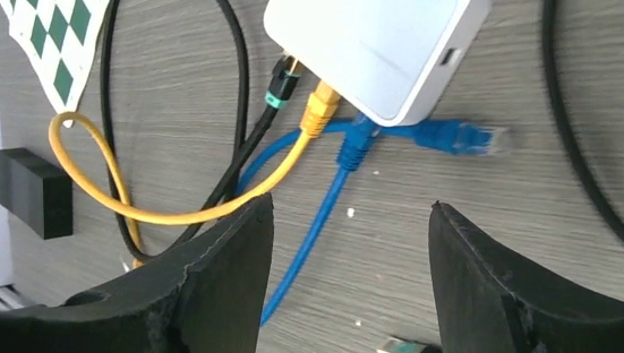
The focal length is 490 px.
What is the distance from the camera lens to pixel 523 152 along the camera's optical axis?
0.20 m

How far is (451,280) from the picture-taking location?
107mm

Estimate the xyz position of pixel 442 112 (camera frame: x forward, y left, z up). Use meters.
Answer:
(0.220, -0.060, 0.029)

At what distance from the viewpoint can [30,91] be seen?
0.57 m

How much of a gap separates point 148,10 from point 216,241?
326 millimetres

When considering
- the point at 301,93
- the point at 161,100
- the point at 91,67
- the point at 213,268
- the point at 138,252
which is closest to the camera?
the point at 213,268

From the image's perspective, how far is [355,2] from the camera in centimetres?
21.9

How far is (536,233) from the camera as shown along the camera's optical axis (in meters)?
0.20

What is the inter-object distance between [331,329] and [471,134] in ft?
0.49

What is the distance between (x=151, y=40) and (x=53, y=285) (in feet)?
1.15

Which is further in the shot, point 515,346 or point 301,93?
point 301,93

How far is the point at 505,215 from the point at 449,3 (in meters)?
0.09

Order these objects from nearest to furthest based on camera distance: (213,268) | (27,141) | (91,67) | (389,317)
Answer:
1. (213,268)
2. (389,317)
3. (91,67)
4. (27,141)

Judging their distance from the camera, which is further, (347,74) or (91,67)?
(91,67)

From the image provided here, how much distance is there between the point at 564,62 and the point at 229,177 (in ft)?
0.66

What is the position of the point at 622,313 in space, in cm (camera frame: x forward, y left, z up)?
(6.4, -4.3, -1.9)

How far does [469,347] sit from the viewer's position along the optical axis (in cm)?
9.2

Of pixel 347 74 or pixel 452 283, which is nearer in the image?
pixel 452 283

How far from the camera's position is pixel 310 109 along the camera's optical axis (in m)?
0.26

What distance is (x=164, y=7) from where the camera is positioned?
367 mm

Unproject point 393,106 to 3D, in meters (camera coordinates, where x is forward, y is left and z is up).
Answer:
(0.211, -0.036, 0.031)

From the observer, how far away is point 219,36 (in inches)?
12.90

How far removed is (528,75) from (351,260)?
0.14 meters
